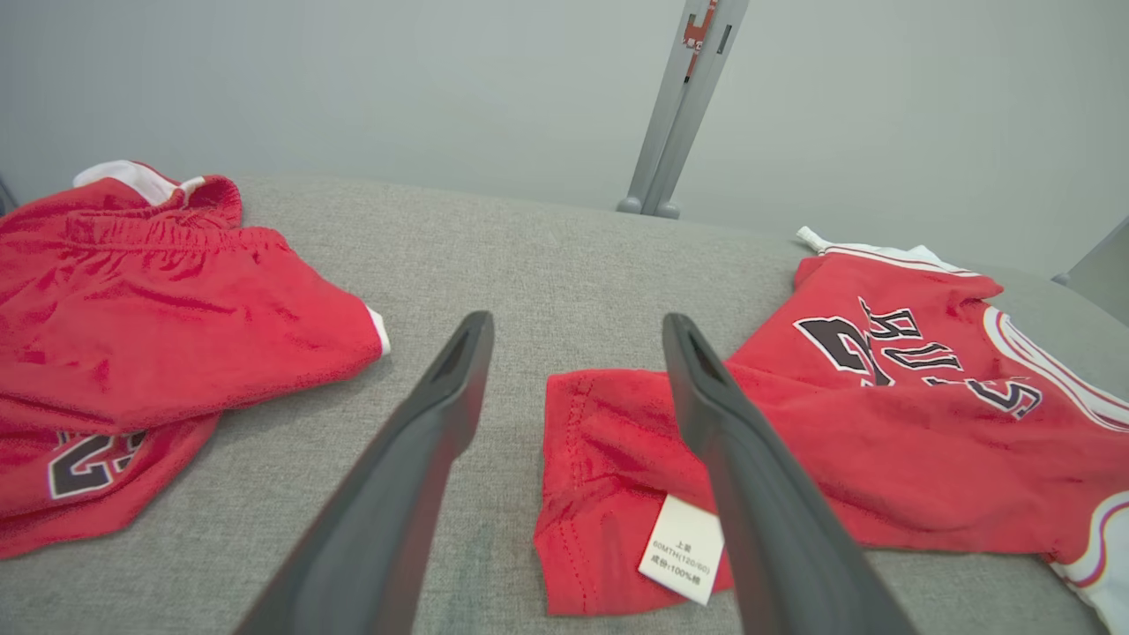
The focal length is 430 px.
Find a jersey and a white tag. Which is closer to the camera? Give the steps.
Jersey: pixel (958, 444), depth ≈ 21.4 cm
White tag: pixel (688, 541), depth ≈ 16.1 cm
Comparison: 16.1 < 21.4
Closer: white tag
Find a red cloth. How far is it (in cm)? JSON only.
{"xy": [174, 320], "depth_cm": 17.2}
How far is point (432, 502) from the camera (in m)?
0.070
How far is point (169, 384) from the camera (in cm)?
15.6
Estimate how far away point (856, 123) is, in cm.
64.1
